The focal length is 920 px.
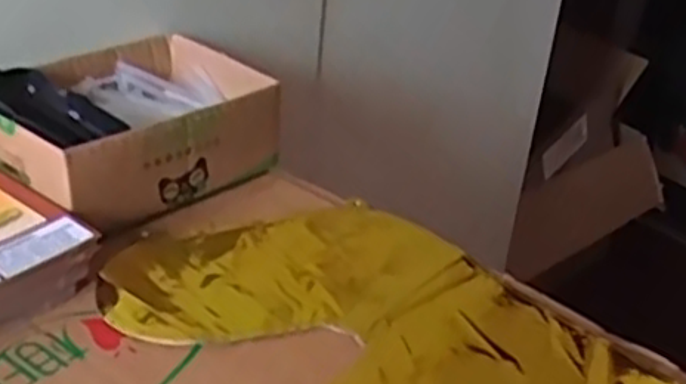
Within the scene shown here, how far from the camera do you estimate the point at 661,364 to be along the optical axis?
0.558 metres

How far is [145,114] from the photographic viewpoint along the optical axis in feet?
2.346

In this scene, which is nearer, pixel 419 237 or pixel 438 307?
pixel 438 307

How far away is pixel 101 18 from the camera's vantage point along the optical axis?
95.4cm

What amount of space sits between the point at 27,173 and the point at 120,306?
4.63 inches

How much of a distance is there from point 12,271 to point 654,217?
5.805ft

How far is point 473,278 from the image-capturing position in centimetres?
60.5

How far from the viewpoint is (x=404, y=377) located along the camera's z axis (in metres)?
0.515

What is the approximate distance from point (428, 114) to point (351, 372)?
86.4 centimetres

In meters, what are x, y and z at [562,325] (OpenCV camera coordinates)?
(0.140, 0.085, 0.574)

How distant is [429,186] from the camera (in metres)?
1.423

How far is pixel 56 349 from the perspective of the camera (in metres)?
0.531

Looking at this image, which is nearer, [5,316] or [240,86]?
[5,316]

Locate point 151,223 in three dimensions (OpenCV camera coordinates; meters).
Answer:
(-0.130, 0.022, 0.646)

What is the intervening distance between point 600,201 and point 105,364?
155.1 cm

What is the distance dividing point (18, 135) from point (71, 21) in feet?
1.244

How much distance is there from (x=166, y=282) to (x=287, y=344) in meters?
0.089

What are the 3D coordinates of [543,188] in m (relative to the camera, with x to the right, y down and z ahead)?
(0.401, -0.007, 1.815)

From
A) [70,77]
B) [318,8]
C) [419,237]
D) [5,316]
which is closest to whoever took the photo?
[5,316]

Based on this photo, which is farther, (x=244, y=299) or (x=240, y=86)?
(x=240, y=86)

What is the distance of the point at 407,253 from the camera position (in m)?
0.628

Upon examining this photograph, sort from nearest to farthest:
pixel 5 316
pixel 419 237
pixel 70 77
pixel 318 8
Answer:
pixel 5 316 < pixel 419 237 < pixel 70 77 < pixel 318 8

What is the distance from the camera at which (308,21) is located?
3.116 ft
